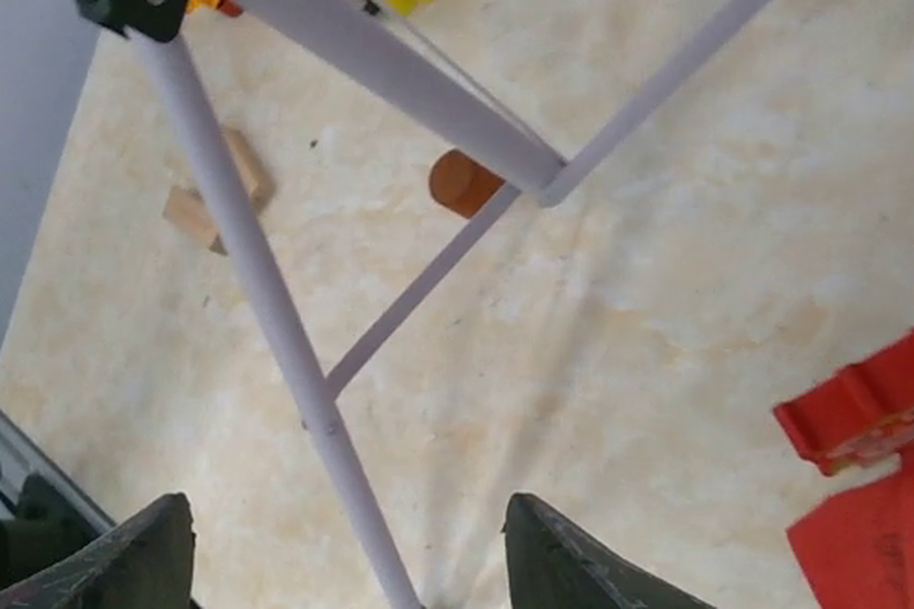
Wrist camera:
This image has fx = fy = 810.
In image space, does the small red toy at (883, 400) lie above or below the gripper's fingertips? above
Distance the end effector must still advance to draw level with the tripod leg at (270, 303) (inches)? 4.3in
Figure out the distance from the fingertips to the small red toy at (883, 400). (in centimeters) 17.3cm
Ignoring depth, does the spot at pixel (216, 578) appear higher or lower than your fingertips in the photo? lower
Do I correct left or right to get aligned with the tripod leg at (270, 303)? left
